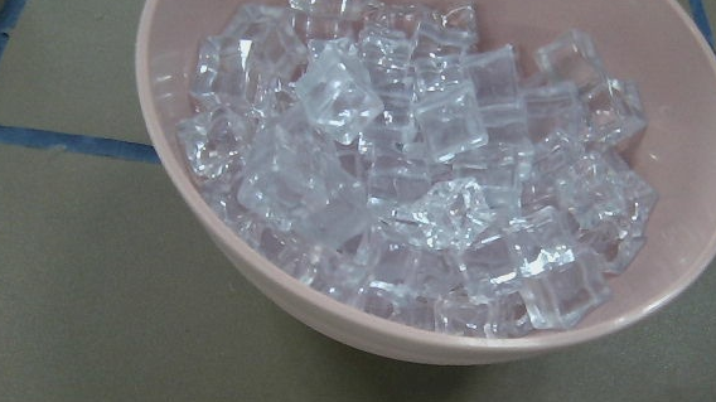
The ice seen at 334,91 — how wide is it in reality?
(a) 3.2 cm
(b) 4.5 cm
(a)
